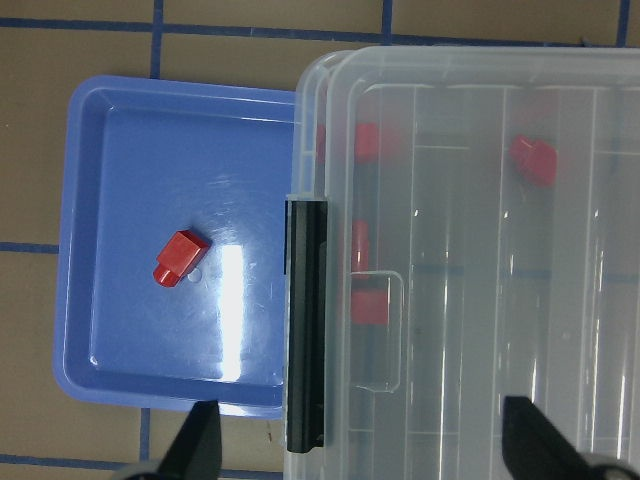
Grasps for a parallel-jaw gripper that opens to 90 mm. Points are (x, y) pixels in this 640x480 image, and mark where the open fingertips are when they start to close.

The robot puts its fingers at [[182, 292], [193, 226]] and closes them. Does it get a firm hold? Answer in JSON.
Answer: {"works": true}

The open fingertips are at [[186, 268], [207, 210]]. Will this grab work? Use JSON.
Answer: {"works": false, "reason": "finger_hits_object"}

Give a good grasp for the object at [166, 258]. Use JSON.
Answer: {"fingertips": [[159, 244], [203, 275]]}

